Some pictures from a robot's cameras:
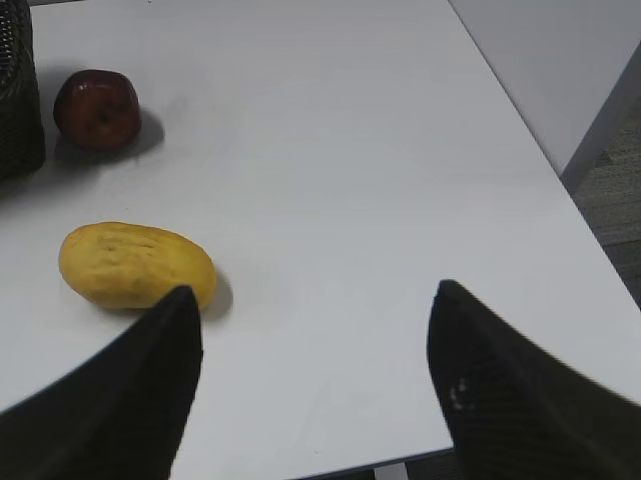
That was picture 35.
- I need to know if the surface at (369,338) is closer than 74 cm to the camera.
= yes
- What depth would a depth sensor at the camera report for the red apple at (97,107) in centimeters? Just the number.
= 41.8
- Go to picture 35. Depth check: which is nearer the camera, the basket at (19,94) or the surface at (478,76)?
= basket at (19,94)
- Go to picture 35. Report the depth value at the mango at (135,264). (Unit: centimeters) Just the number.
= 32.7
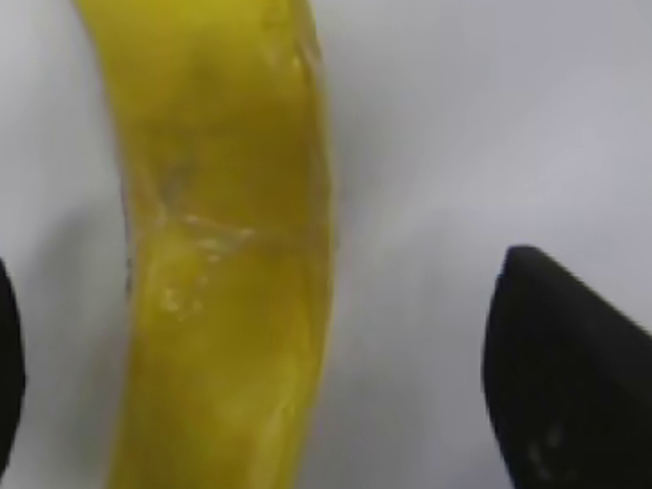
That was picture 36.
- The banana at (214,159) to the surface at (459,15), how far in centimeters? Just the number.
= 4.7
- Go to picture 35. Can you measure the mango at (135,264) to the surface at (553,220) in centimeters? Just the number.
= 32.6
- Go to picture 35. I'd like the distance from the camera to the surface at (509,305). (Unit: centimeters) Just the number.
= 36.3
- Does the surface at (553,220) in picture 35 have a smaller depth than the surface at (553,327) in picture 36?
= no
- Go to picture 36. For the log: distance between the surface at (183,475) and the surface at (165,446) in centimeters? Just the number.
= 0.5
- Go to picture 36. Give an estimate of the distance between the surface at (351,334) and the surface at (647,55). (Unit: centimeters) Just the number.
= 6.8
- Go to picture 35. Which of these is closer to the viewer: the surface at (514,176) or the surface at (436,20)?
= surface at (514,176)
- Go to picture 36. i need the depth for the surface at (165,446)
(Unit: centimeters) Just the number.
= 13.8
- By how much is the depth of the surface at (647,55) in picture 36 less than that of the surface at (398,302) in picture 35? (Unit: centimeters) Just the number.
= 21.9
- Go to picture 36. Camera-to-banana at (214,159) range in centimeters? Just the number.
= 12.5
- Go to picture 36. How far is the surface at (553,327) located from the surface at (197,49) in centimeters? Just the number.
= 5.8
